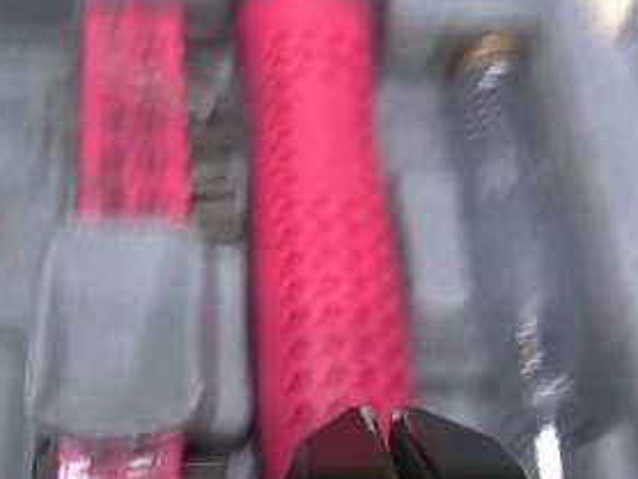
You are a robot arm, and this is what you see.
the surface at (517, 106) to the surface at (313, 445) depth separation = 72 millimeters
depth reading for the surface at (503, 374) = 134 millimeters
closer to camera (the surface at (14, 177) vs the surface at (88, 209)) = the surface at (88, 209)
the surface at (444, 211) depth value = 145 millimeters
